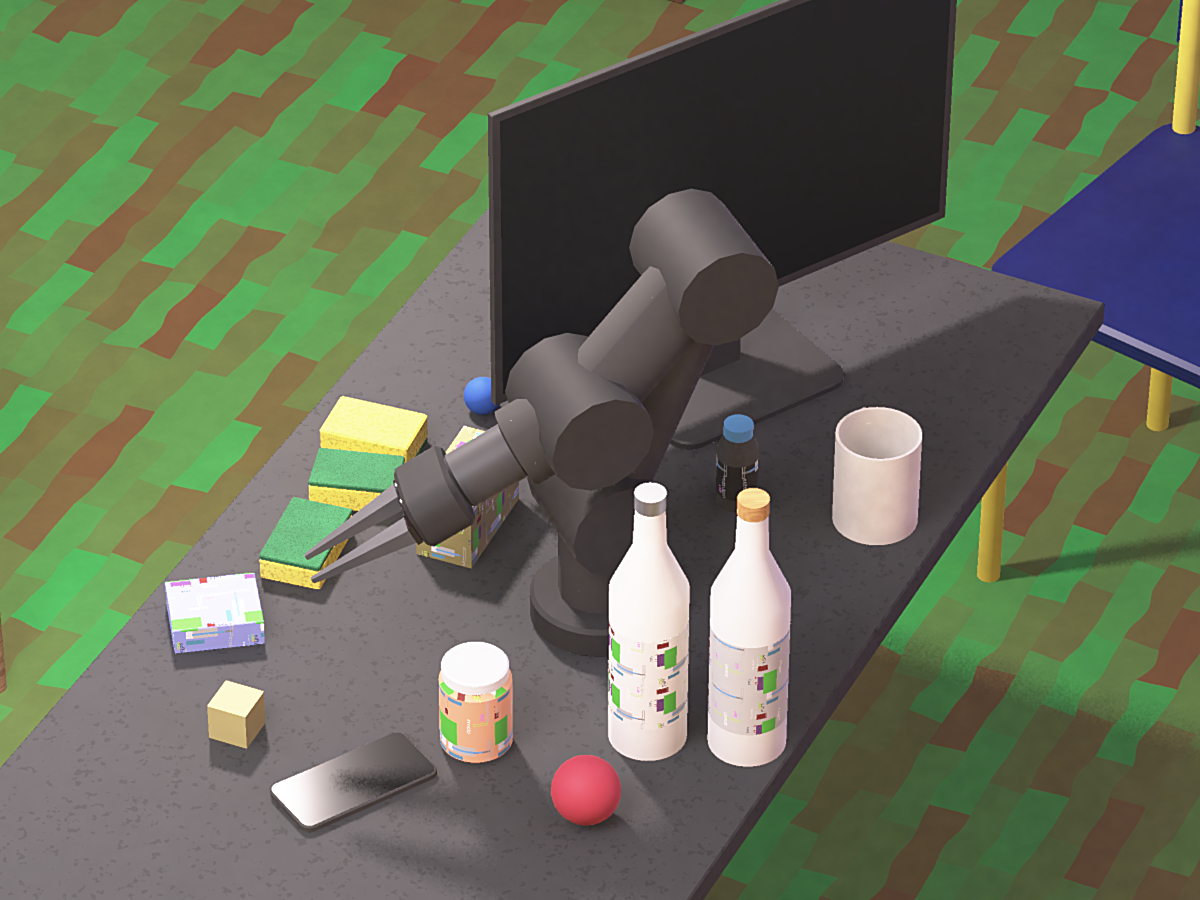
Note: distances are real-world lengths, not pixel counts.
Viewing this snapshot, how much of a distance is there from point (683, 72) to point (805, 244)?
32.3 centimetres

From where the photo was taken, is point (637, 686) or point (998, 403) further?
point (998, 403)

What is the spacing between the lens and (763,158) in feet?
17.58

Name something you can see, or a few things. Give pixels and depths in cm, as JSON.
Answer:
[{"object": "mug", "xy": [876, 475], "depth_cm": 523.7}, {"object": "ball", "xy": [479, 396], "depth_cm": 543.2}]

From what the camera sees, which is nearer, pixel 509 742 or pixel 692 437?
pixel 509 742

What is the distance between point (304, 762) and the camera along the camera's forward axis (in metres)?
5.03

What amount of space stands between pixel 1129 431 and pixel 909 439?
1.40 meters

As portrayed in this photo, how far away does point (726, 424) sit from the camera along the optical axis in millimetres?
5288

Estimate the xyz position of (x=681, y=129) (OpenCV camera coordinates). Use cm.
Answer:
(8.2, -32.3, 526.4)

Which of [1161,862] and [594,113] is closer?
[594,113]

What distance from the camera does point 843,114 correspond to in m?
5.39

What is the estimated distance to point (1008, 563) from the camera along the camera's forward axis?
21.130 feet

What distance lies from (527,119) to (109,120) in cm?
214.5

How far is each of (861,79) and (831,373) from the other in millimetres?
324

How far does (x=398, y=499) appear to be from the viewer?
5006 mm

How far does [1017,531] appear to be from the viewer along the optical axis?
6489mm

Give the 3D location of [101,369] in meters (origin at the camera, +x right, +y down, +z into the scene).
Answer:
(-0.643, -0.104, 6.741)

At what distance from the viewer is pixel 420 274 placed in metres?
6.91
